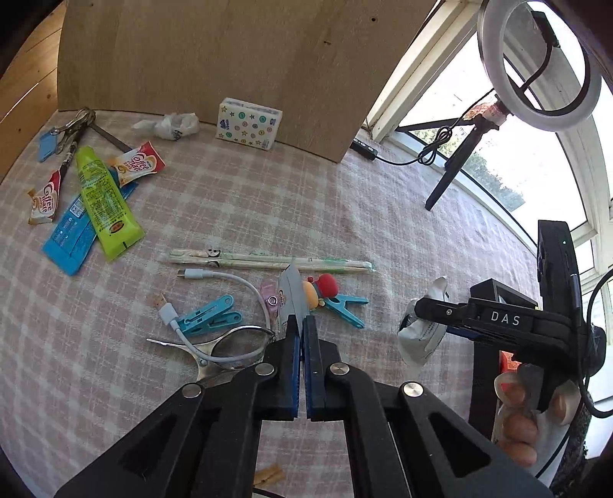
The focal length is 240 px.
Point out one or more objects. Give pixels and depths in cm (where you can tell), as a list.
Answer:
- blue sachet [69,239]
- tissue pack [248,128]: 23.9 cm
- lime green tube [105,201]: 16.9 cm
- grey sachet [291,291]: 13.3 cm
- white USB cable [168,313]
- wooden board [230,65]: 19.6 cm

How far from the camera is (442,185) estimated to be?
315 mm

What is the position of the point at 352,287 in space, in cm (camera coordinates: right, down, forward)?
(5.1, 2.8, 24.0)

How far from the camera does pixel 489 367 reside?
234 millimetres

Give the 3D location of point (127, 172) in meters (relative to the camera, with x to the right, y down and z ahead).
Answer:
(-0.190, -0.095, 0.189)

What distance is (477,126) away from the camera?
0.780ft

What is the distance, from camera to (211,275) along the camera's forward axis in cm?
19.2

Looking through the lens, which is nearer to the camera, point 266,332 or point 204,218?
point 266,332

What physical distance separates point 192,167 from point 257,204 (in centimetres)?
8.9

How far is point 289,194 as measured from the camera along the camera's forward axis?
25.8cm

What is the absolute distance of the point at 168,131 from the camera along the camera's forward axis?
215 mm

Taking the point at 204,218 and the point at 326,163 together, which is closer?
the point at 204,218

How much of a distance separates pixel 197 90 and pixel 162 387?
0.328 m

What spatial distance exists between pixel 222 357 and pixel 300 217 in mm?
161

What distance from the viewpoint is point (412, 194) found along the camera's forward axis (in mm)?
346

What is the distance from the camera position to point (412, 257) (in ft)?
0.946

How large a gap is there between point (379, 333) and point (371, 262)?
3.10 inches

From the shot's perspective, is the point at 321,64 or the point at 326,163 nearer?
the point at 321,64
